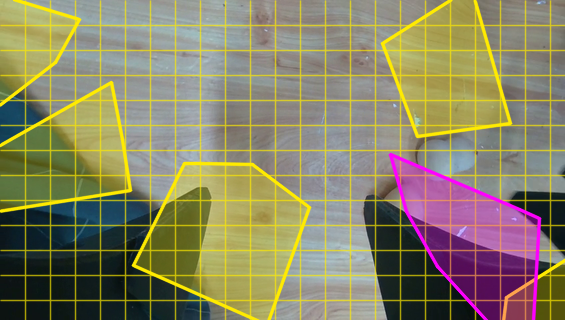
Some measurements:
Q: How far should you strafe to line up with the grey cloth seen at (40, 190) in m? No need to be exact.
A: Left 0.18 m.
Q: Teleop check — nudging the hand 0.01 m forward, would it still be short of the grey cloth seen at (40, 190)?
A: Yep.
